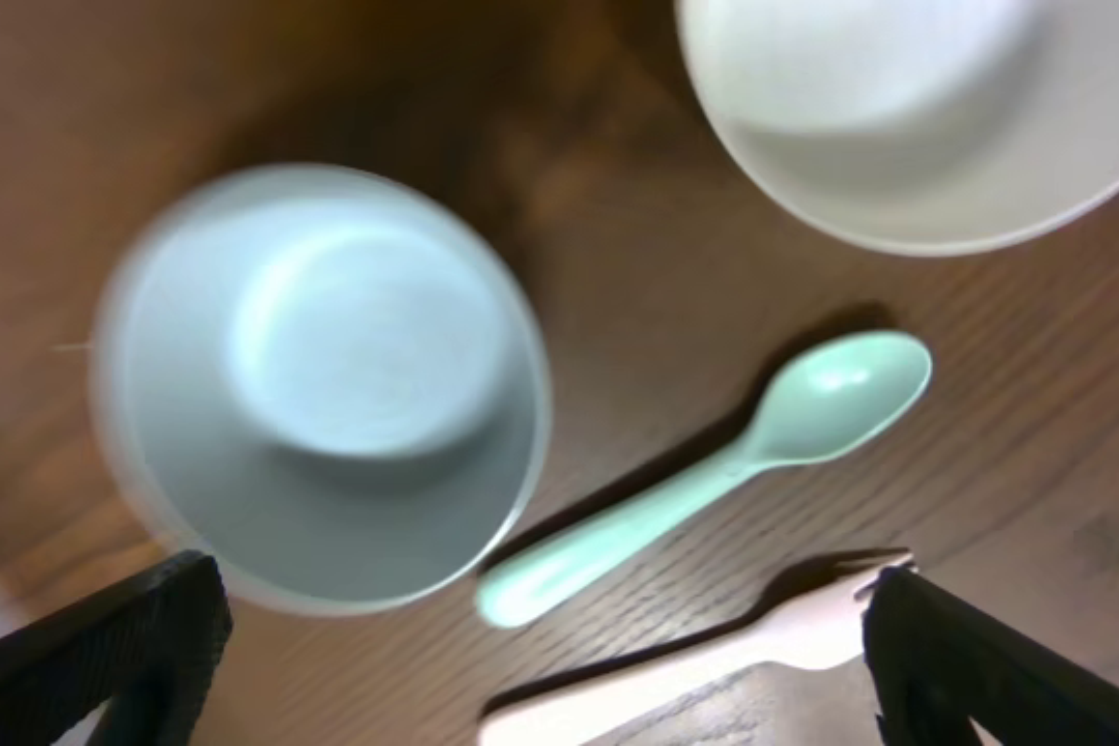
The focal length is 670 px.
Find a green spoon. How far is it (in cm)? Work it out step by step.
Location: (844, 390)
Opposite edges: (483, 617), (921, 343)
Size in the image = √((921 - 483)² + (617 - 343)²) = 517 px
True size ≈ 16.3 cm
Distance from the camera = focal length × true size / size in the image = 670 × 16.3 / 517 = 21.1 cm
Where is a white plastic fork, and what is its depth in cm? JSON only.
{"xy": [802, 635], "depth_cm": 22.1}
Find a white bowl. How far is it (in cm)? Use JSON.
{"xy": [937, 123], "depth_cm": 19.5}
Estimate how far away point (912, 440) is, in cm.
21.1
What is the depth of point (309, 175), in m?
0.215
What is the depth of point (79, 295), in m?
0.230
